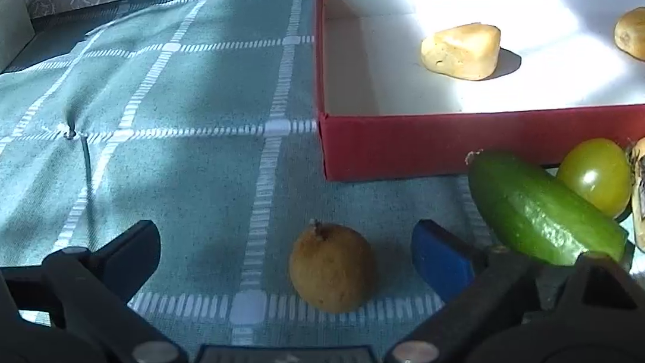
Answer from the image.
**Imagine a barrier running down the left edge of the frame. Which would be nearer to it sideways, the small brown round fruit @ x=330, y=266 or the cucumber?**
the small brown round fruit

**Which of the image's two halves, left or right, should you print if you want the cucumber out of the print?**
left

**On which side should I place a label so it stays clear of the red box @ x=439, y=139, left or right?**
left

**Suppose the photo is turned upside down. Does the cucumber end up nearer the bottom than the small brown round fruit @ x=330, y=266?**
yes

